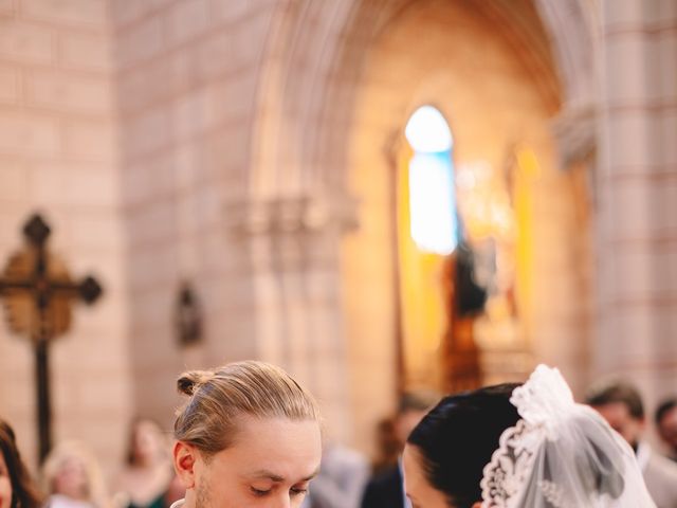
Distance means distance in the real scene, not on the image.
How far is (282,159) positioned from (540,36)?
4616 millimetres

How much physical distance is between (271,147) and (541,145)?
4.52m

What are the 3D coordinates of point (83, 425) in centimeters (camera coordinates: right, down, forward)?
(-233, 156, 1176)

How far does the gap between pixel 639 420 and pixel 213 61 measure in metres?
6.62

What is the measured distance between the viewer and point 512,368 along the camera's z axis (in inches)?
536

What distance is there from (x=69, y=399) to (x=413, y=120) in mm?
4598

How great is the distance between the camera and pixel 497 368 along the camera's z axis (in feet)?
44.2

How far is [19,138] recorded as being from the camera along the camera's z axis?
11547 mm

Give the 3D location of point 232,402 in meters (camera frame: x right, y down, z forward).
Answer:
(-0.21, 0.29, 2.54)

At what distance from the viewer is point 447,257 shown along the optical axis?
1366 cm

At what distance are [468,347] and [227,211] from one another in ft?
11.9

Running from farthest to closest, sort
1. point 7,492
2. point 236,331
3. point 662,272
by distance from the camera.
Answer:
point 236,331, point 662,272, point 7,492

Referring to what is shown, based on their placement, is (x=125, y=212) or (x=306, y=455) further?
(x=125, y=212)

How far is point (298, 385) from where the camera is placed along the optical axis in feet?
8.53

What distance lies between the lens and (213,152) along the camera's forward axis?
11.2 metres

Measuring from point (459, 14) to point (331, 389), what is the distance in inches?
200

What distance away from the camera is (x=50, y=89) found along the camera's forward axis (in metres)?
11.7

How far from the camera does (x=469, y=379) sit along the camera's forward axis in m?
13.2

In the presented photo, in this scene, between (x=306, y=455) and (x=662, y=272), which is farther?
(x=662, y=272)

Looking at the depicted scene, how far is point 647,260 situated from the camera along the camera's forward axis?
7391 millimetres

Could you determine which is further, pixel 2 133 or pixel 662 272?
pixel 2 133

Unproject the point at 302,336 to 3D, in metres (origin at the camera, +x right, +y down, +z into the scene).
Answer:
(-0.30, 0.68, 10.75)

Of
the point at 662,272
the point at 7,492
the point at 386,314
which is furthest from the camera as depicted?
the point at 386,314
